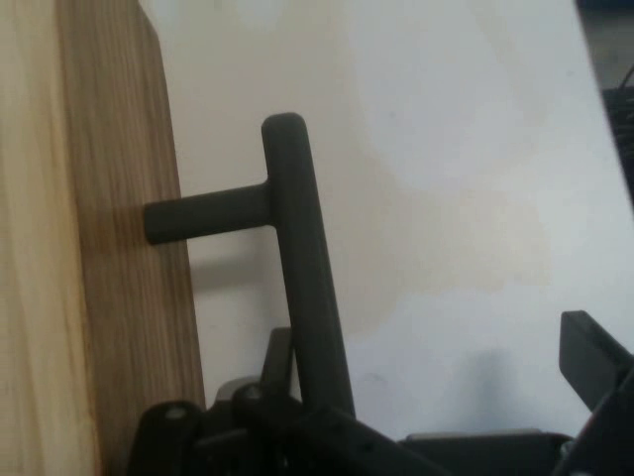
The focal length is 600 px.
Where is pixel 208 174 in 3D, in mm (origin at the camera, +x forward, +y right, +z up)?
(262, -48, 28)

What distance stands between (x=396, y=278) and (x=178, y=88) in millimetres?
128

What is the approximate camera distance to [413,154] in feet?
0.85

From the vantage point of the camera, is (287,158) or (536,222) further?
(536,222)

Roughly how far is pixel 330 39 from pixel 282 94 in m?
0.03

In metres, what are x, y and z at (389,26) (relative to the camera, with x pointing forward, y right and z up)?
(0.271, 0.032, 0.095)

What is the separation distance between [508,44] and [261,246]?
0.463 feet

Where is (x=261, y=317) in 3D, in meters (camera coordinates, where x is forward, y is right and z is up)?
(0.250, -0.024, -0.034)

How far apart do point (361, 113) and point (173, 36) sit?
3.64 inches

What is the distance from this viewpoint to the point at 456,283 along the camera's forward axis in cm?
24.8

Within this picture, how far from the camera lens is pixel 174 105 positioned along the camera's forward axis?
10.53 inches

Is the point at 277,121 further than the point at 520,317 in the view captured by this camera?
No

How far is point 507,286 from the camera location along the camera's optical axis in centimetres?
24.7

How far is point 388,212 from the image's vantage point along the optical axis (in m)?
0.26

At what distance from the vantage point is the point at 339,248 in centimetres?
25.4

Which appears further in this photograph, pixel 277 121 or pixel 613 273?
pixel 613 273

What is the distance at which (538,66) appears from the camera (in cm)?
26.4

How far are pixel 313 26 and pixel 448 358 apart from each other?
6.19 inches

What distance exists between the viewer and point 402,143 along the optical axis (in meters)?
0.26

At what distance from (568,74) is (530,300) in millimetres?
101

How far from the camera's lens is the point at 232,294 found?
251 millimetres
